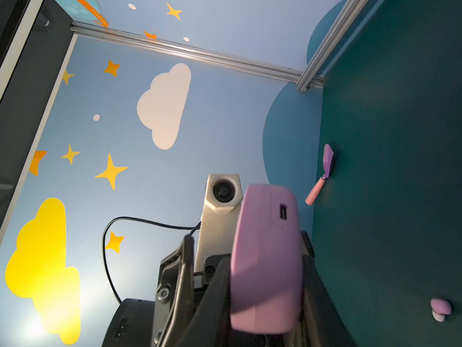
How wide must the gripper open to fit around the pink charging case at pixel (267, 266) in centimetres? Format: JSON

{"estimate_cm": 2.5}

